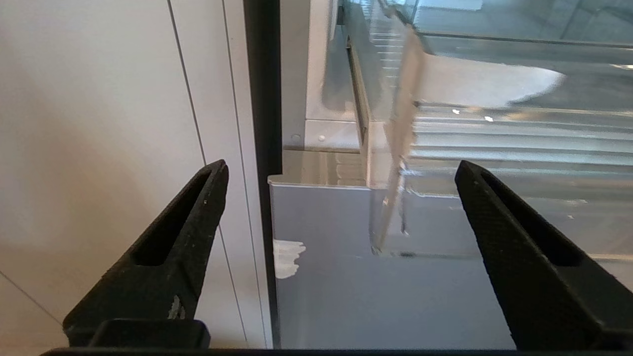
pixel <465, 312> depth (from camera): 53 centimetres.
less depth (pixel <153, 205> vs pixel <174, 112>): Pixel <174, 112>.
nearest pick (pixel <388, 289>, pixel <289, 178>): Pixel <289, 178>.
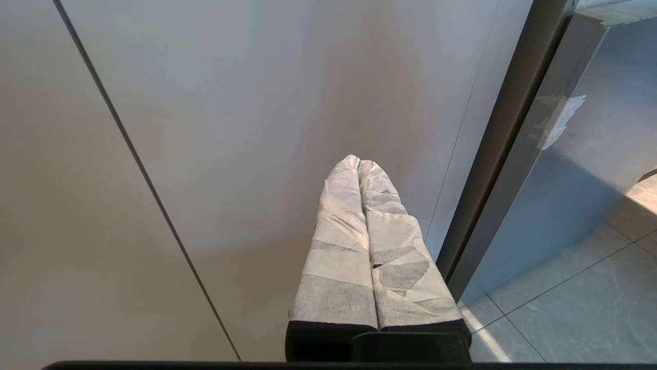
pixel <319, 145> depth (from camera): 44 centimetres.
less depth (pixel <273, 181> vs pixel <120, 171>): Pixel <120, 171>.
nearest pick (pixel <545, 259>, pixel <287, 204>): Pixel <287, 204>.
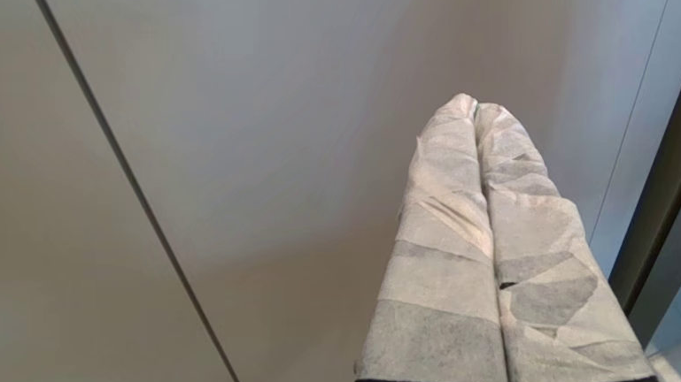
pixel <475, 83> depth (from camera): 45 centimetres.
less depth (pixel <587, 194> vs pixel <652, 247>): Pixel <587, 194>.
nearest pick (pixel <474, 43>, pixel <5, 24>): Pixel <5, 24>.
